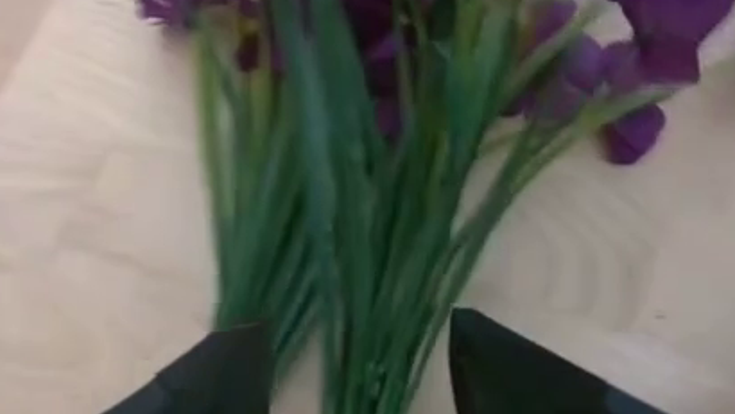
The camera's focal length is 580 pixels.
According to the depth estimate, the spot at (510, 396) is 3 inches from the camera.
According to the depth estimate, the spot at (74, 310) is 7 inches from the camera.
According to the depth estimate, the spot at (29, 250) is 7 inches from the camera.
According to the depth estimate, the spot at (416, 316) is 6 inches from the camera.
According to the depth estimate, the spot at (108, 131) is 7 inches from the camera.
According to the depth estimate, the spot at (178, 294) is 7 inches from the camera.
